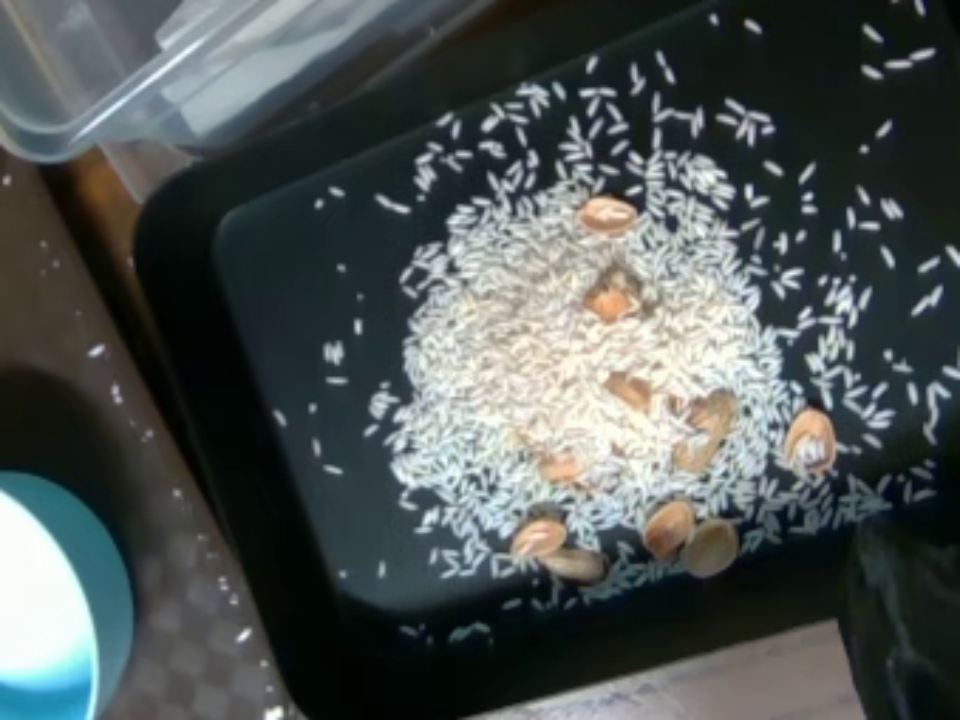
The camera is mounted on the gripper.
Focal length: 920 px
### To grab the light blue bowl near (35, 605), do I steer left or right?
Left, as far as I can tell.

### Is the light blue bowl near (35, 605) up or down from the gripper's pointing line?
The gripper should go down.

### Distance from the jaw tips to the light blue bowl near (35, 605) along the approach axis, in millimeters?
188 millimeters forward.

